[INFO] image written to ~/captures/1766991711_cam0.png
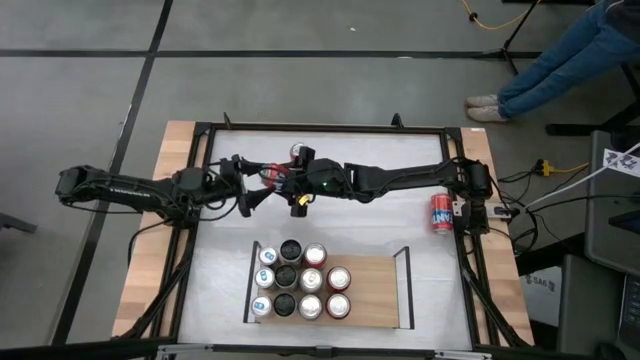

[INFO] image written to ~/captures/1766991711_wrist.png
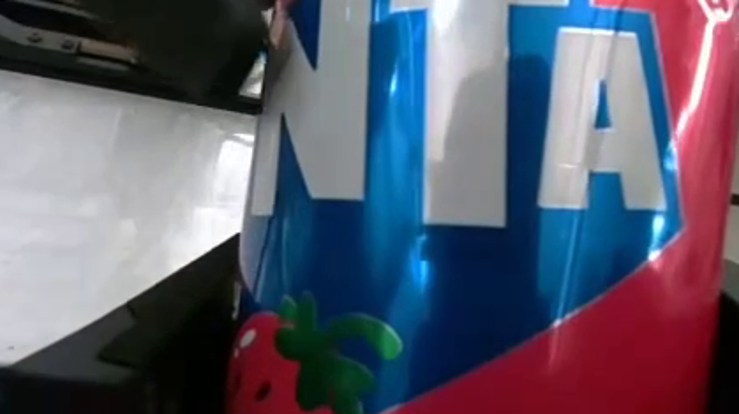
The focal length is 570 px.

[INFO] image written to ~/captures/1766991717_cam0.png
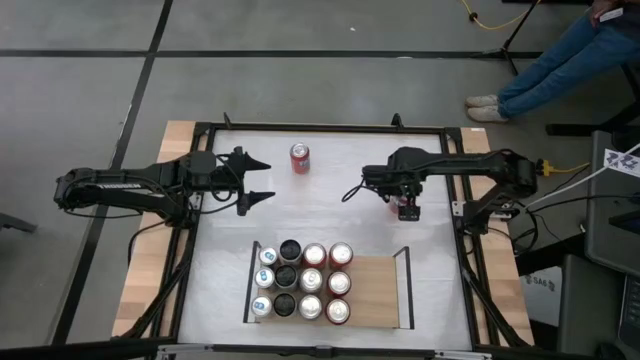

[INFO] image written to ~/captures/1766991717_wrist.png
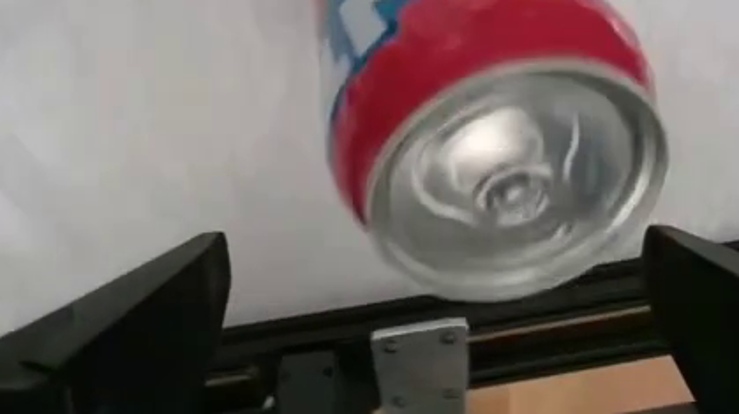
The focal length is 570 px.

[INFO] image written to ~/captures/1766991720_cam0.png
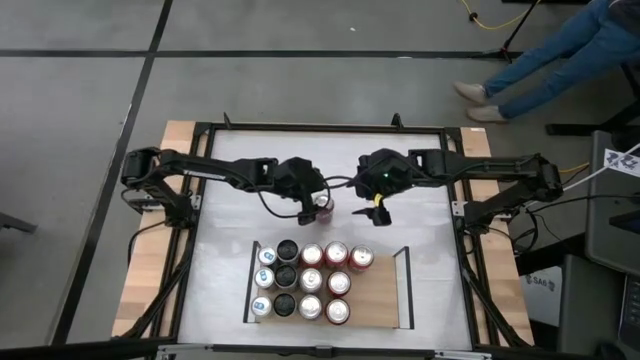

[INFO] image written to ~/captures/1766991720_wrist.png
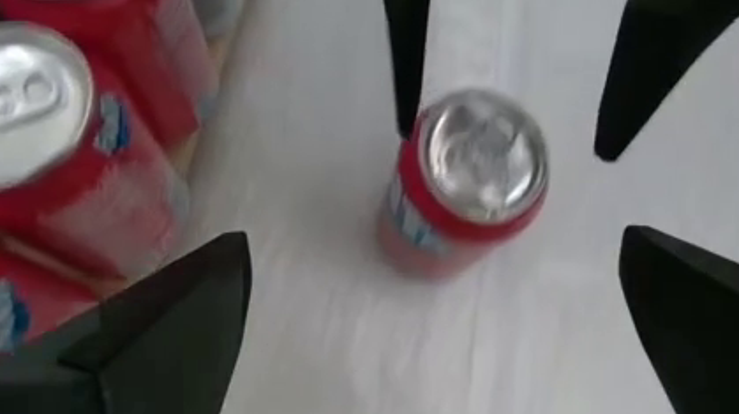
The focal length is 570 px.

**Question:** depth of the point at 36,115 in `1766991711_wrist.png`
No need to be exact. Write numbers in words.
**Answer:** Thirty-eight centimetres.

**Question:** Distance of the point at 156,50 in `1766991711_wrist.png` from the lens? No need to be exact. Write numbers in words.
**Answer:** Nine centimetres.

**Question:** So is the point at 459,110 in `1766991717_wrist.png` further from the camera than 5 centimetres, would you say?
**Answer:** Yes.

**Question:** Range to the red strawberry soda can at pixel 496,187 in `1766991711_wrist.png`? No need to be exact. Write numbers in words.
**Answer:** Six centimetres.

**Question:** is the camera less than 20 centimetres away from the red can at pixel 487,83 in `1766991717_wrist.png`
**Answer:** Yes.

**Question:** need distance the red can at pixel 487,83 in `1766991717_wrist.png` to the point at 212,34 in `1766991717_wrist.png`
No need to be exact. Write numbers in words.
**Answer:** Fourteen centimetres.

